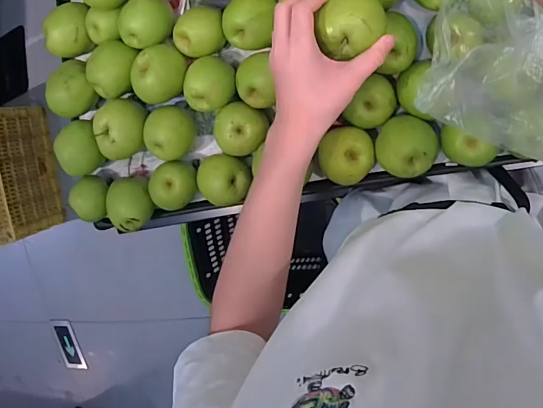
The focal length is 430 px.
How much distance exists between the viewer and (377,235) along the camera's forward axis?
0.422m

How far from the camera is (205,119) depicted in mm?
613

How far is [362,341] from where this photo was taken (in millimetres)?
302

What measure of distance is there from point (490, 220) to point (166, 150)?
1.350ft

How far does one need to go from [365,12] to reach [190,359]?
378 mm

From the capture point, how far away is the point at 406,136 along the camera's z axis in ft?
1.599

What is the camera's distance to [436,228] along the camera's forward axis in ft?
1.310

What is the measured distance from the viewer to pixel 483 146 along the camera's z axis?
464 millimetres

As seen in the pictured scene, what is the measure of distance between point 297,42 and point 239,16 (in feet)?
0.537

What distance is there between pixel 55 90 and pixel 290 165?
0.410 meters

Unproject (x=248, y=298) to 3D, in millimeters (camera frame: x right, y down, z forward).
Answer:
(-25, 98, 437)

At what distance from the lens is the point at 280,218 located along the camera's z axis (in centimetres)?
43.0

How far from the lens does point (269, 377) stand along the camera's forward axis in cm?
30.5

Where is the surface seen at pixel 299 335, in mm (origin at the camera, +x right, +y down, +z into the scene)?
(22, 105, 331)

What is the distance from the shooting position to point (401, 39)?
1.471ft

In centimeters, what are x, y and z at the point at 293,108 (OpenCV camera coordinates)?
(2.0, -8.9, 39.1)
